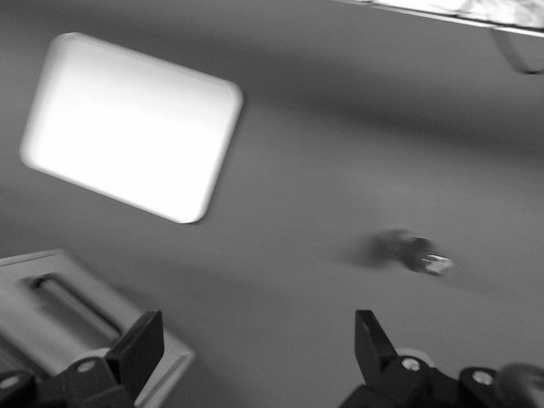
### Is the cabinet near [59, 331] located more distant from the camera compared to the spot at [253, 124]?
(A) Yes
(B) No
B

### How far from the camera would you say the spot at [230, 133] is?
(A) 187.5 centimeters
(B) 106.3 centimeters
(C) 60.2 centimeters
C

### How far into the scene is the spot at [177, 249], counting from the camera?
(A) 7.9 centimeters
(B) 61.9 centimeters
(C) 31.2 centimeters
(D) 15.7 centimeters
B

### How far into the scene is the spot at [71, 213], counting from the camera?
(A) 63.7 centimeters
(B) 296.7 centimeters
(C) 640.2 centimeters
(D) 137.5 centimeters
A

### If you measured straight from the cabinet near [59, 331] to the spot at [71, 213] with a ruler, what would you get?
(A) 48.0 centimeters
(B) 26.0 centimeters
B

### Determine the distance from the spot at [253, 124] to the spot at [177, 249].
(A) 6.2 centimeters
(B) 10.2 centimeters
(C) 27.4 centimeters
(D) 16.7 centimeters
C

